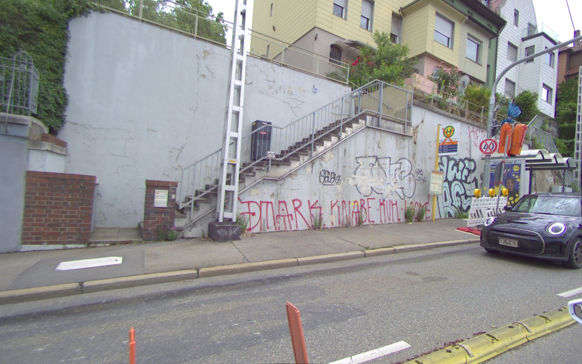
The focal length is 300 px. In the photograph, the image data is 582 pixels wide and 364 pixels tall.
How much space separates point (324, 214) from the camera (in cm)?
897

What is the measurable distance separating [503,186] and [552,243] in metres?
5.20

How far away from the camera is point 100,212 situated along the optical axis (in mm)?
7442

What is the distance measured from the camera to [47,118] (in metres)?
6.72

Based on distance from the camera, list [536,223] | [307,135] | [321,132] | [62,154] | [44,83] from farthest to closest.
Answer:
[307,135], [321,132], [62,154], [44,83], [536,223]

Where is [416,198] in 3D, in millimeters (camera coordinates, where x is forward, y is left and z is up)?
(11148, -4614, -499)

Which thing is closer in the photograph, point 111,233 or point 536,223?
point 536,223

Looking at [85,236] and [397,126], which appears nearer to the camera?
[85,236]

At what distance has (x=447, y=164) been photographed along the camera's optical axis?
12353mm

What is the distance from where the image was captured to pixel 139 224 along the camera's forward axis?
7288 mm

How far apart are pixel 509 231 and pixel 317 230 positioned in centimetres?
447

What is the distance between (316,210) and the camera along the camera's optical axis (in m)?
8.87

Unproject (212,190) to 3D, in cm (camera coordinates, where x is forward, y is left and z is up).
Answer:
(730, 196, -15)

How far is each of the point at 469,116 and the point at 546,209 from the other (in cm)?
907

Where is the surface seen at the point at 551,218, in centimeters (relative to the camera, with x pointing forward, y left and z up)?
(643, -557, -70)

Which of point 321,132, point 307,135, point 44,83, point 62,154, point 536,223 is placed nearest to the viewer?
point 536,223

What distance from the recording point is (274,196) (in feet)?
26.9

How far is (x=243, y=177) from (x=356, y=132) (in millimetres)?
4201

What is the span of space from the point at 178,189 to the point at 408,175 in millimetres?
8053

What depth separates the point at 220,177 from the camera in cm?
692

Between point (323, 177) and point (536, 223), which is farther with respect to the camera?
point (323, 177)

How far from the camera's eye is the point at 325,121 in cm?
1109

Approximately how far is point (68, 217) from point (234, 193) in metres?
3.32
